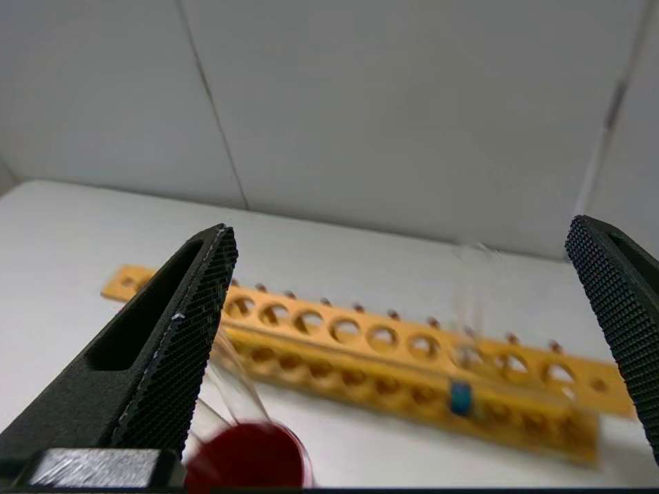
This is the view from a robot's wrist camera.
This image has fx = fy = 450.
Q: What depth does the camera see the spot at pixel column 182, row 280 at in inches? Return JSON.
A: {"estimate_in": 4.0}
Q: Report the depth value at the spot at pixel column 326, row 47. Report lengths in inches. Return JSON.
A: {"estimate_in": 16.1}
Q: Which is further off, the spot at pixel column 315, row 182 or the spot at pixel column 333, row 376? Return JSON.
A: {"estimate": "spot at pixel column 315, row 182"}
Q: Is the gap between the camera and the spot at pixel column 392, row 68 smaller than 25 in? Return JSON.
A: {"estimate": true}
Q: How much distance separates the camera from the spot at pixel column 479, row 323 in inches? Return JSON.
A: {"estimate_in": 16.6}
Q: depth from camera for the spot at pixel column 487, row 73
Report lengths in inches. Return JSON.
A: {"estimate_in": 14.3}
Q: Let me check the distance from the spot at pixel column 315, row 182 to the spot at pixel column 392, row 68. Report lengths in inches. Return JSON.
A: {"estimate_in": 6.8}
